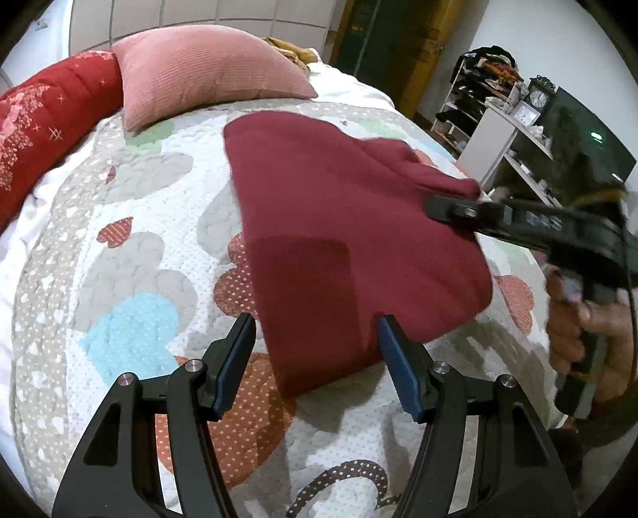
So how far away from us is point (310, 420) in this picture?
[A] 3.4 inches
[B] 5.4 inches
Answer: [B] 5.4 inches
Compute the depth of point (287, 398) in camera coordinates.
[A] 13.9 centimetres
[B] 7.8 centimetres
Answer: [A] 13.9 centimetres
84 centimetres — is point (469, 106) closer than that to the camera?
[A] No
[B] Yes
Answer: [A] No
